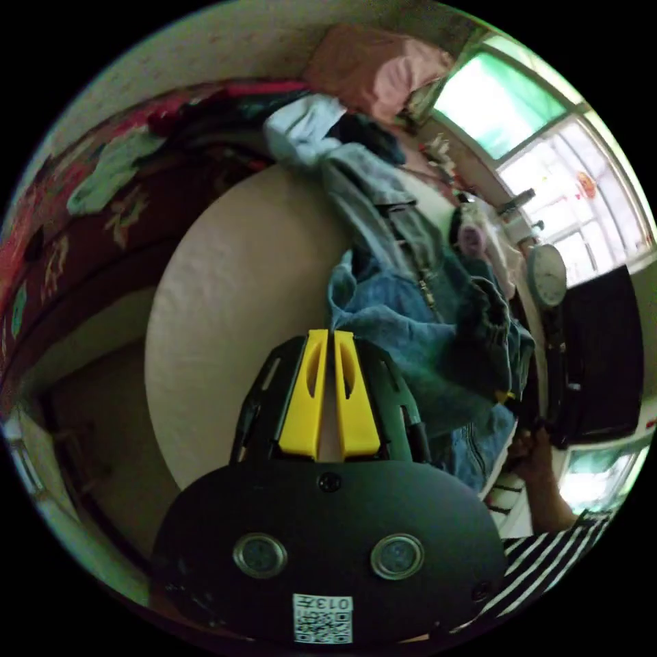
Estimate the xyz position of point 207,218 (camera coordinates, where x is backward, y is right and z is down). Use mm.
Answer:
(-211, -178, -165)

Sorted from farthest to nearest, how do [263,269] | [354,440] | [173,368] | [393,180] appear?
1. [393,180]
2. [263,269]
3. [173,368]
4. [354,440]

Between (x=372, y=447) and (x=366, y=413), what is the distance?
0.015 metres

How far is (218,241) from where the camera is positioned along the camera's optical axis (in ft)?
0.698

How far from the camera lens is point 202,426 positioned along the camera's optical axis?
6.54 inches

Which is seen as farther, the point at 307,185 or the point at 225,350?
the point at 307,185

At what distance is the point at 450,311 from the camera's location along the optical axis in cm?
30.3

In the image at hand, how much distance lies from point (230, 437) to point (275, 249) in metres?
0.238

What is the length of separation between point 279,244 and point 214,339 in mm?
151

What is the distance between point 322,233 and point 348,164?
0.474 feet

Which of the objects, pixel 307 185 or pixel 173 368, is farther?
pixel 307 185

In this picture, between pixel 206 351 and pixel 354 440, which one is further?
pixel 206 351

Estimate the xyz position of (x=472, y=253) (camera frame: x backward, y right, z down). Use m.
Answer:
(-0.364, 0.340, -0.194)

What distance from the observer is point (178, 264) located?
0.617 ft

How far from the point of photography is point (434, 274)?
309mm

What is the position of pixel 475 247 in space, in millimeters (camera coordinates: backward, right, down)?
(-360, 353, -211)

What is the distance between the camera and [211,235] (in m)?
0.210

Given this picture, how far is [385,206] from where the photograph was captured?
0.967 feet

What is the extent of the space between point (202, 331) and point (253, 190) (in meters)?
0.239

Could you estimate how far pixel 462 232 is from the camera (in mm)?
358

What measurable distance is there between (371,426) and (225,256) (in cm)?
24.9

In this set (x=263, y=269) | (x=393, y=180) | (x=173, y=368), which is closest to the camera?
(x=173, y=368)

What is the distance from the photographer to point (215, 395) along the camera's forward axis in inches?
7.07
